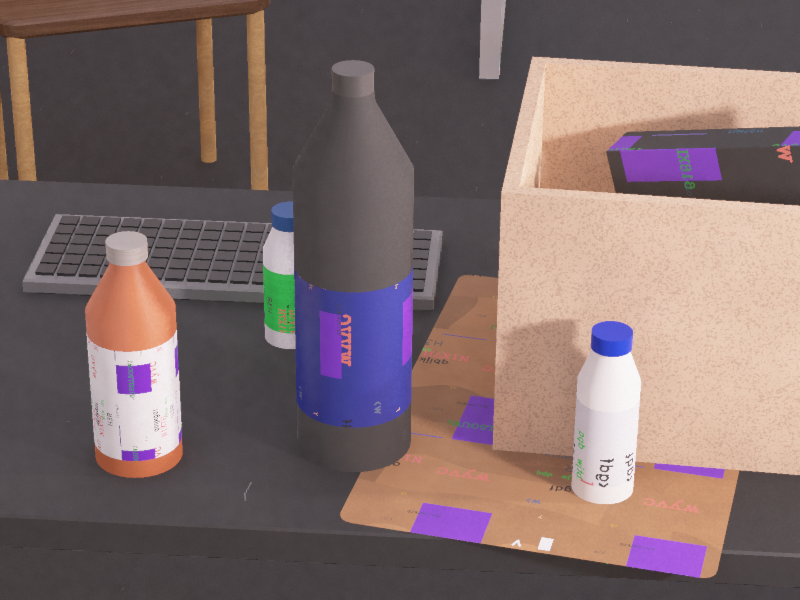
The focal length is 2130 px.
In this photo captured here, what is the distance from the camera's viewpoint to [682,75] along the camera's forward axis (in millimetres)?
1737

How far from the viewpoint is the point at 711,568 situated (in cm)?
150.7

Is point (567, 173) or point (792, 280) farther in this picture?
point (567, 173)

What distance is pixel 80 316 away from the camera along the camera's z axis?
181.9 centimetres

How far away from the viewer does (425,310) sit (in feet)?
6.01

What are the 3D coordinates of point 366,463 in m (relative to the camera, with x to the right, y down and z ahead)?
(-0.025, 0.124, 1.609)

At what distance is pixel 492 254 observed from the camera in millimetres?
1926

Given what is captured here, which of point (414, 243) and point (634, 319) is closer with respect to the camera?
point (634, 319)

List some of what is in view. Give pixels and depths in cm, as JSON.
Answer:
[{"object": "bottle", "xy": [133, 364], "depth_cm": 155.5}]

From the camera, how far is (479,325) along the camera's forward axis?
181.1cm

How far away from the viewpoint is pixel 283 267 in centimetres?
173.7

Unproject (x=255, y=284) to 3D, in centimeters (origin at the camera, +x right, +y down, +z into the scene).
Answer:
(-12.5, -1.3, 184.2)

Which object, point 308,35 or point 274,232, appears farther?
point 308,35

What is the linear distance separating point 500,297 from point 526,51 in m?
2.85

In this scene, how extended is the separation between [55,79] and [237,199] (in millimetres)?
2290

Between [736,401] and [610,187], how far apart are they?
27.6cm

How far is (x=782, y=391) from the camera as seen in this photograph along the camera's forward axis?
1580 mm

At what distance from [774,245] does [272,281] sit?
1.430 ft
